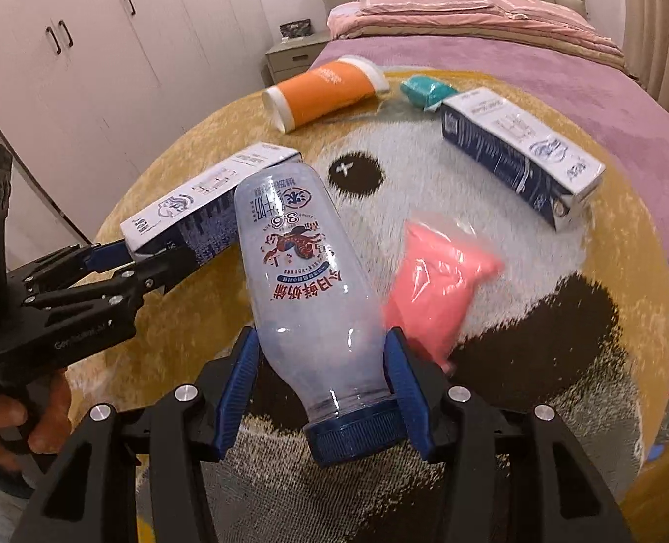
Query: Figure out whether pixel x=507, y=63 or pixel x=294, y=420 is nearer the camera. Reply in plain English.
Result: Going with pixel x=294, y=420.
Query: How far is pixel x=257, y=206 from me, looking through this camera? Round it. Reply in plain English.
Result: About 0.15 meters from the camera.
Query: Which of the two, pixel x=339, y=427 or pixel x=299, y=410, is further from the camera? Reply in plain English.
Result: Farther: pixel x=299, y=410
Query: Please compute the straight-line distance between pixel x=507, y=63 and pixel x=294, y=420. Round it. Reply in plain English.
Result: Around 1.22 meters.
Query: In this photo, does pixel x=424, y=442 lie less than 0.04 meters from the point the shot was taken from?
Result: No.
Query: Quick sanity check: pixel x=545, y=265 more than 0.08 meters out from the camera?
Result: Yes.
